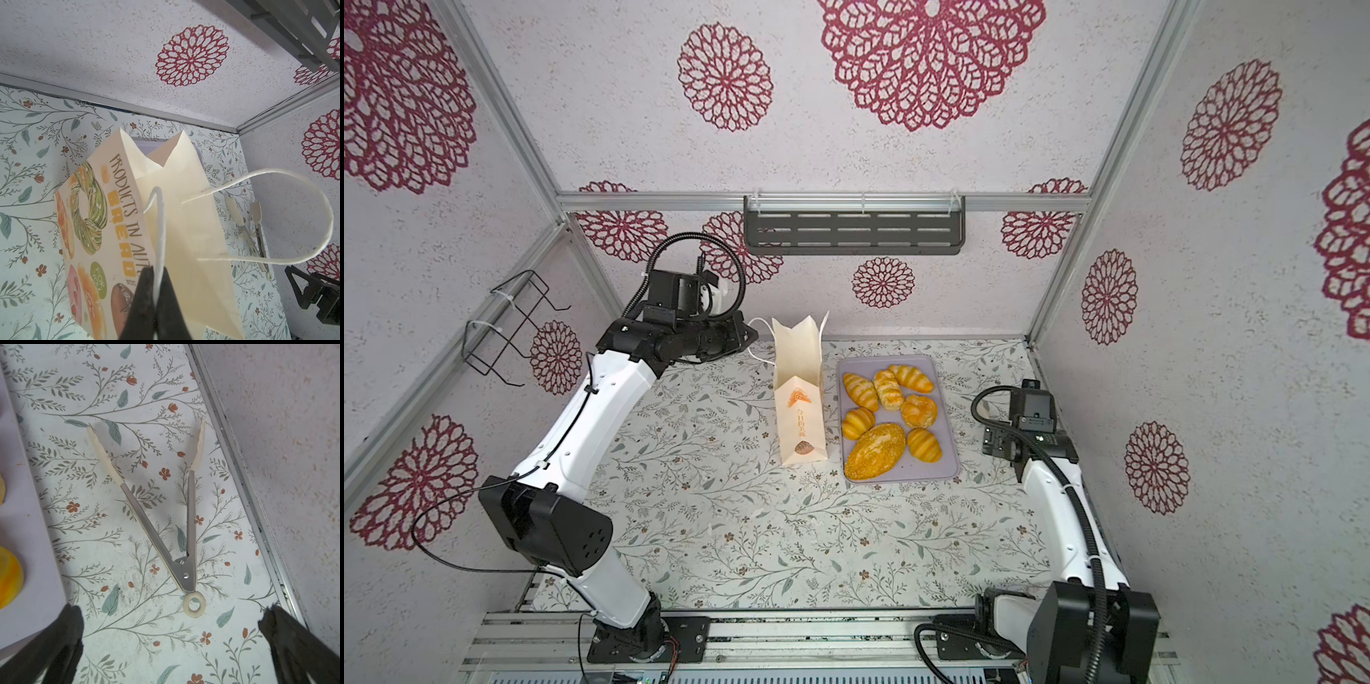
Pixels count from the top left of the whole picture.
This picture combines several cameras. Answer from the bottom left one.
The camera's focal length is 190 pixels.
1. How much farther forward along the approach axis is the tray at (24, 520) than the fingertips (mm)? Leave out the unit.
136
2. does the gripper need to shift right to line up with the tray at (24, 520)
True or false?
false
